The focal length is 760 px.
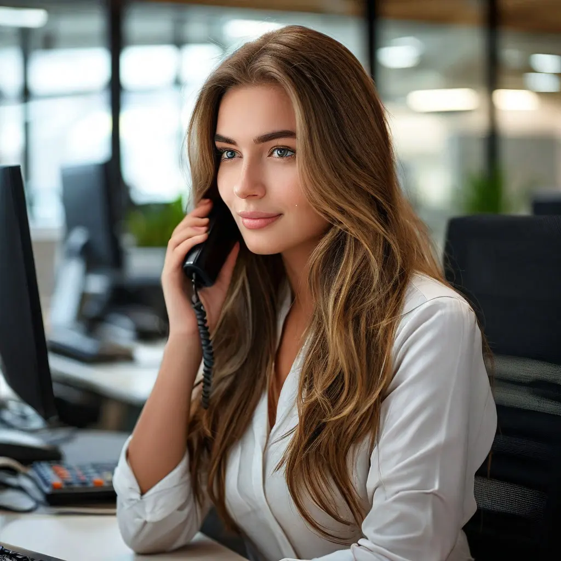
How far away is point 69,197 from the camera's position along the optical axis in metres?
2.77

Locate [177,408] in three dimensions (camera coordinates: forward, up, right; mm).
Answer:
(1330, -225, -180)

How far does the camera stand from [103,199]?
2568 mm

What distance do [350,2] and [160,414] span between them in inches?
238

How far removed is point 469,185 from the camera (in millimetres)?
6457

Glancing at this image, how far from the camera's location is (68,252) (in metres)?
2.78

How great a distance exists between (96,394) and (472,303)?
155cm

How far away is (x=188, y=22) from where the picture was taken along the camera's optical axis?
6449 millimetres

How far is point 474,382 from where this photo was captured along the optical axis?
3.59 ft

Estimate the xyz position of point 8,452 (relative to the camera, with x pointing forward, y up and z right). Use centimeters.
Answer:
(167, -38, -60)

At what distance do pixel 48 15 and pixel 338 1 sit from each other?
245 centimetres

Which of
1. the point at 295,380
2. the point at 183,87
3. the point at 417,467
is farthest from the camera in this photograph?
the point at 183,87

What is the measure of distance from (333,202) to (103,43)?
5.61 m

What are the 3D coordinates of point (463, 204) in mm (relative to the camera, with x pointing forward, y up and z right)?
(6578, 661, 1579)

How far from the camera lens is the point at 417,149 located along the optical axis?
6797 mm

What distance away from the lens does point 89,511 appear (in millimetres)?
1418

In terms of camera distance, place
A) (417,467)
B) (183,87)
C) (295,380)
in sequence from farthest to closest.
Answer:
(183,87) → (295,380) → (417,467)

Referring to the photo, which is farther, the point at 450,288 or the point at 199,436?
the point at 199,436

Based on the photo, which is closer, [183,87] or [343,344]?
[343,344]

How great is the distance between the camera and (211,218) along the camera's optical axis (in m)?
1.44

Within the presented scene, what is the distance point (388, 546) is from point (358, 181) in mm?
530

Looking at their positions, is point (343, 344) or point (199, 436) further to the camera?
point (199, 436)

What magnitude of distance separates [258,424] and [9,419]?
1.07 m
